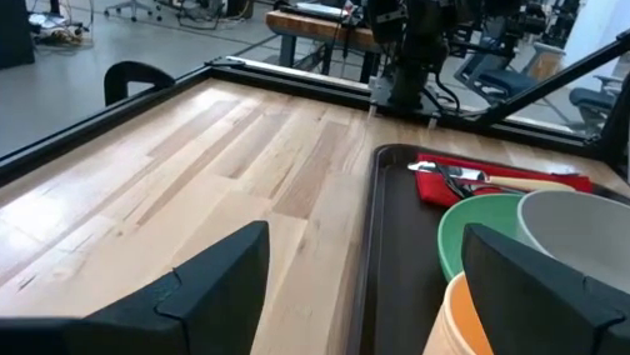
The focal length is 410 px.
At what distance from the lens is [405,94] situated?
70.7 cm

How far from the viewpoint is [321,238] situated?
379 mm

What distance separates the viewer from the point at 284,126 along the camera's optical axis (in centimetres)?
60.8

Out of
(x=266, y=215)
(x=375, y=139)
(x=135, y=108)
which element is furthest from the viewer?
(x=375, y=139)

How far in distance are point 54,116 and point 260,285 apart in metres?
2.934

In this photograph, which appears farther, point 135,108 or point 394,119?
point 394,119

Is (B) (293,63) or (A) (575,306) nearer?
(A) (575,306)

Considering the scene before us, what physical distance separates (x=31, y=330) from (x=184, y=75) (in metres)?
0.710

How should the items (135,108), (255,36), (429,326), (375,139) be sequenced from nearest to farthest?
(429,326) → (135,108) → (375,139) → (255,36)

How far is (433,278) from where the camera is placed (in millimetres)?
348

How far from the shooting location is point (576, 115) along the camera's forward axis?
3.265 m

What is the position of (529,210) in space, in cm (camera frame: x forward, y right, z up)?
(33.8, 18.4, -2.8)

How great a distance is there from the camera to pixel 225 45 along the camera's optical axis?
442.8 cm

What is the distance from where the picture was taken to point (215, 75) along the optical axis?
2.498 ft

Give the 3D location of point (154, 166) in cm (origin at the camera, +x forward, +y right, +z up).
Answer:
(45.1, -17.5, 1.2)

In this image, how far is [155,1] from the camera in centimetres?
497.6

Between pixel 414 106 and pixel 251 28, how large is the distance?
4858 millimetres

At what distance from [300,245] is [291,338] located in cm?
10.1

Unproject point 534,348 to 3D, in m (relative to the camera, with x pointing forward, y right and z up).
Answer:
(0.073, 0.041, -0.032)

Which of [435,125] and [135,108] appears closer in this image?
[135,108]

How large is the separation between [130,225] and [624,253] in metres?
0.438

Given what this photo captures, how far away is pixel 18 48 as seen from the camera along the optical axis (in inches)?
125.31

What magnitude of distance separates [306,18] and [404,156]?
139.2 cm
